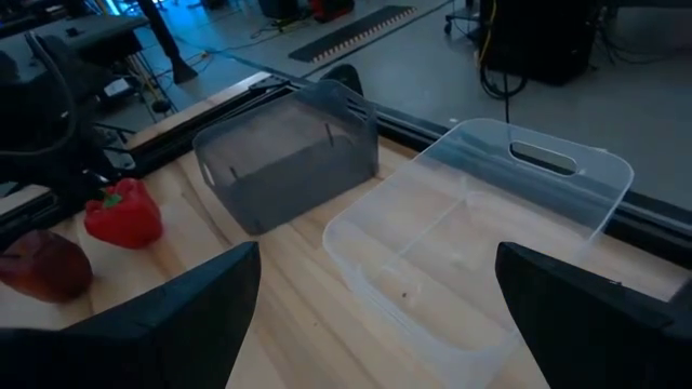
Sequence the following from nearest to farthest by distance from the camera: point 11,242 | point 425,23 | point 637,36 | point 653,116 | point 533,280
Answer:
point 533,280 < point 11,242 < point 653,116 < point 637,36 < point 425,23

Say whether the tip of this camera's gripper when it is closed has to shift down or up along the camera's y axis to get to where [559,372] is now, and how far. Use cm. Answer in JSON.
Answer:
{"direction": "down", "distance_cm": 2.2}

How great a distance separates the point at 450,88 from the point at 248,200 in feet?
7.381

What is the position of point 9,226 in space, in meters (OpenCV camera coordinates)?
(-0.462, 0.040, 0.473)

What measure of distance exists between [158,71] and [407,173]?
398.0cm

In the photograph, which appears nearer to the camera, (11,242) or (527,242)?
(527,242)

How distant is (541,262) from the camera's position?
9.0cm

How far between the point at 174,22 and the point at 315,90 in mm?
5332

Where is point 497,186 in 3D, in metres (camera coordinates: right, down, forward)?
(0.154, -0.011, 0.365)

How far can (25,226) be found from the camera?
475 mm

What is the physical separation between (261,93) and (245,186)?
1.183 feet

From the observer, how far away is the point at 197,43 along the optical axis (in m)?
4.336

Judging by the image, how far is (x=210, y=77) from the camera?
3.535 metres

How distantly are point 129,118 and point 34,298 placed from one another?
317.3 centimetres

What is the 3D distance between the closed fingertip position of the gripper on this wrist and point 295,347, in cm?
20.9

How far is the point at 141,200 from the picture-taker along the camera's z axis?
38.5 cm

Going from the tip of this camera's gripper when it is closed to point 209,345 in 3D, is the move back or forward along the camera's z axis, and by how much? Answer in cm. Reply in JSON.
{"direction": "back", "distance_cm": 3.4}

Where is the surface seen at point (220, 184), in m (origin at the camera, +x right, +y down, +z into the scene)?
(-0.127, -0.012, 0.342)

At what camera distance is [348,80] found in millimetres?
578

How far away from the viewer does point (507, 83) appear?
2163 mm

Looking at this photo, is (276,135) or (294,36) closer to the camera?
(276,135)

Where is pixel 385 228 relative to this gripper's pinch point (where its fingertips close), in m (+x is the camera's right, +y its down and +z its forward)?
(0.025, 0.013, 0.248)

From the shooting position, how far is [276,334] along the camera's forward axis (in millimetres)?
295

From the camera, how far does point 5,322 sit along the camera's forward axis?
0.372 meters

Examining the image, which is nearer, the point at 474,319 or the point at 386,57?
the point at 474,319

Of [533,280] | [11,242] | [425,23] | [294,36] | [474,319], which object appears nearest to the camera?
[533,280]

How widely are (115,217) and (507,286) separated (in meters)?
0.399
